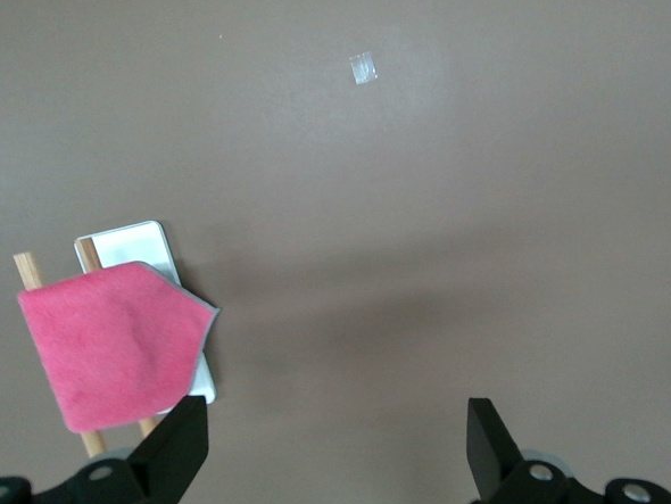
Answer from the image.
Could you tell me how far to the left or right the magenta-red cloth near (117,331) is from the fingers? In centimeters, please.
Left: 23.8cm.
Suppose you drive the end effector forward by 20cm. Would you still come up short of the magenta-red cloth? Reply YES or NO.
YES.
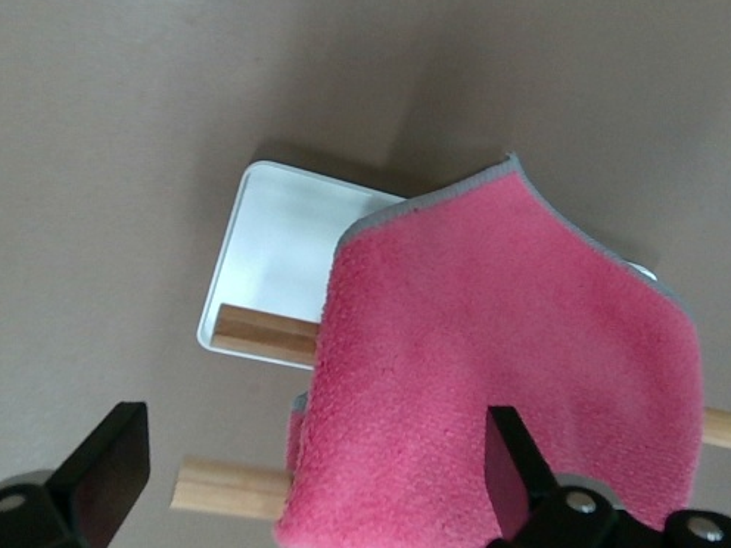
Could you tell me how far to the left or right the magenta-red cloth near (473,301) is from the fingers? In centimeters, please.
Right: 5.6cm.
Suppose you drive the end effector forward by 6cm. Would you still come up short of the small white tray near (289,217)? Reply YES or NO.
YES.
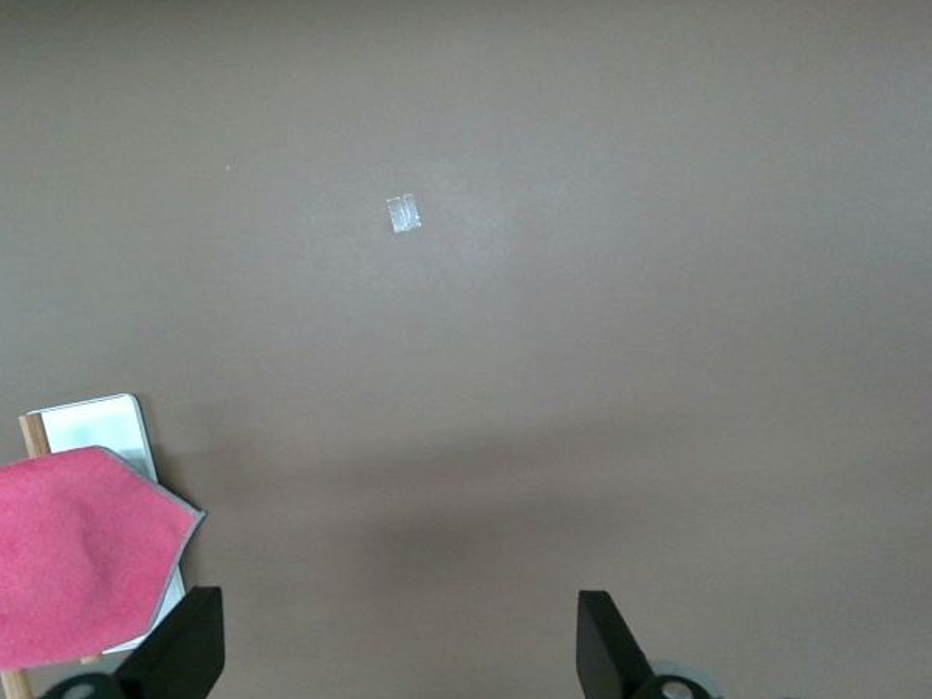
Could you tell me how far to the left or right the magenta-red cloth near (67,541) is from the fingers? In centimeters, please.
Left: 27.8cm.
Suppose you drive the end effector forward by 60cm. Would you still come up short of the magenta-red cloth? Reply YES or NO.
NO.
